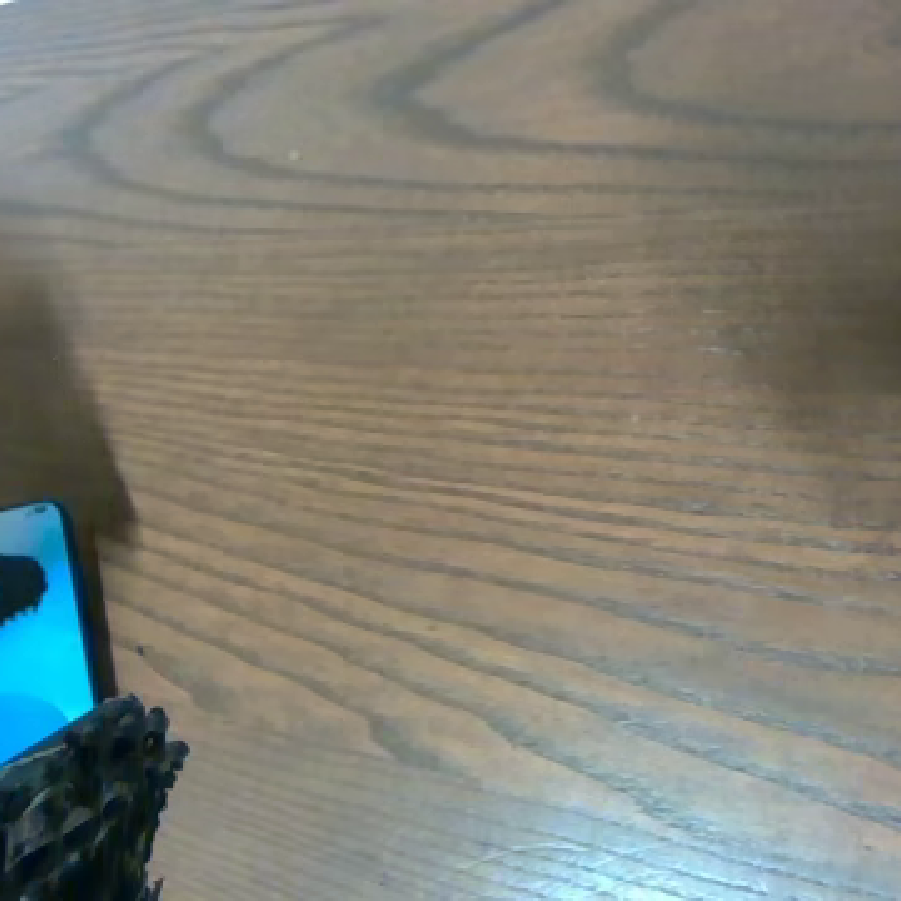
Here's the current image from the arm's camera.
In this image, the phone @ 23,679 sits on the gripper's left.
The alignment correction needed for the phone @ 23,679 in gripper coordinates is 20.0 cm to the left and 14.1 cm down.
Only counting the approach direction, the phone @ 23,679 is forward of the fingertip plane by 17.3 cm.
